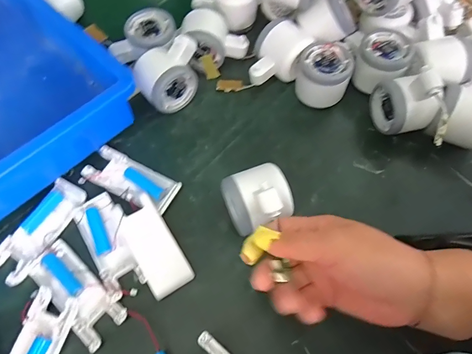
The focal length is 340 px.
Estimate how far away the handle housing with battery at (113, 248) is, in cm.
33.9
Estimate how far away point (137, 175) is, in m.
0.360
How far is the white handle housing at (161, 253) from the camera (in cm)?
33.5
